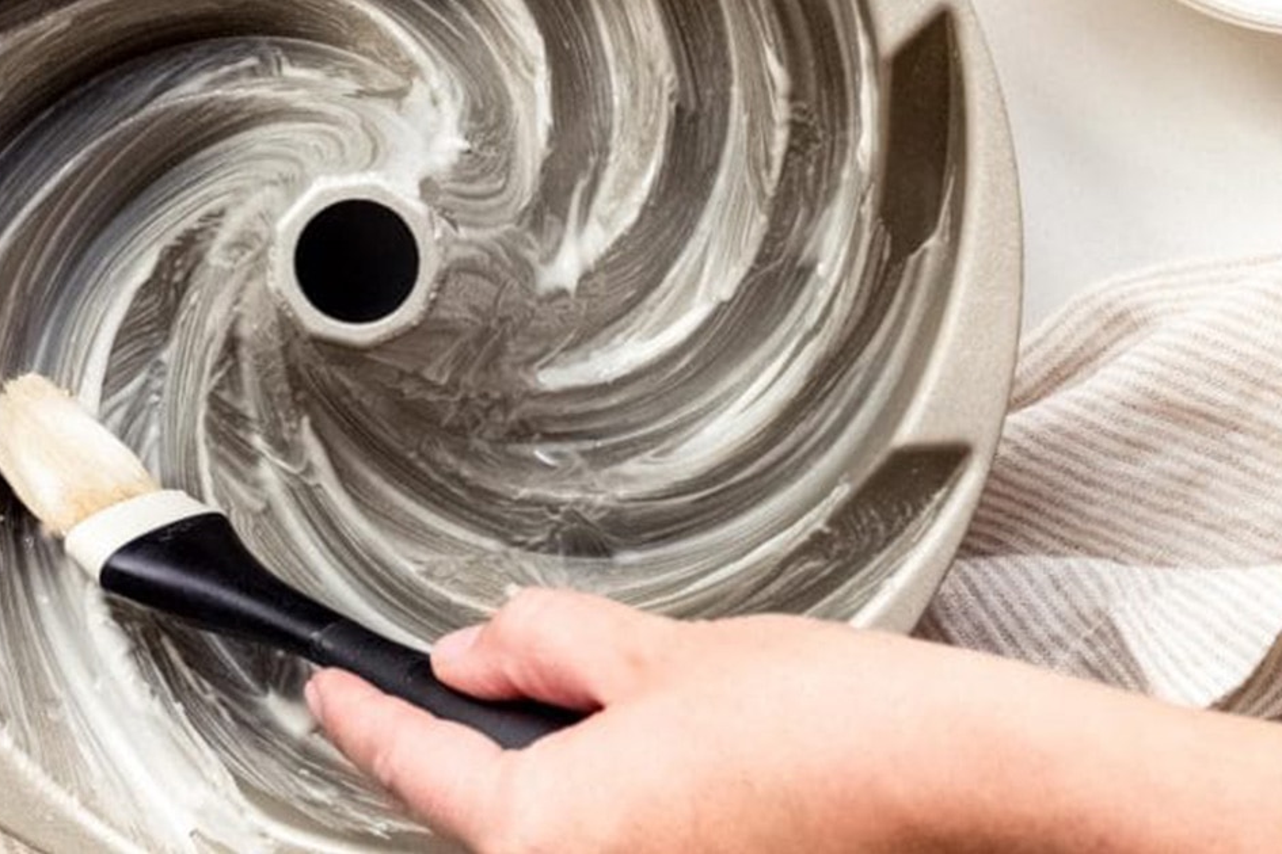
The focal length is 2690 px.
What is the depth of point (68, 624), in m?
0.541
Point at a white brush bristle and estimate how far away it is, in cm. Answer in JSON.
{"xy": [60, 456], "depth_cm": 52.8}
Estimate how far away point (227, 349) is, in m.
0.576
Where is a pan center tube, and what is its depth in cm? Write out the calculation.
Location: (356, 262)
Edges: (307, 193), (402, 332)
Size in the image = √((402 - 307)² + (332 - 193)²) = 168 px
Actual size ≈ 3.6 cm
Depth = focal length · actual size / size in the image = 2690 · 3.6 / 168 = 57.6 cm
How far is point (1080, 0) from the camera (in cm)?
54.9
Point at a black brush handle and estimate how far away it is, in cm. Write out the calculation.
Location: (299, 625)
Edges: (124, 546), (559, 729)
Size in the image = √((559 - 124)² + (729 - 546)²) = 472 px
Actual size ≈ 8.9 cm
Depth = focal length · actual size / size in the image = 2690 · 8.9 / 472 = 50.7 cm
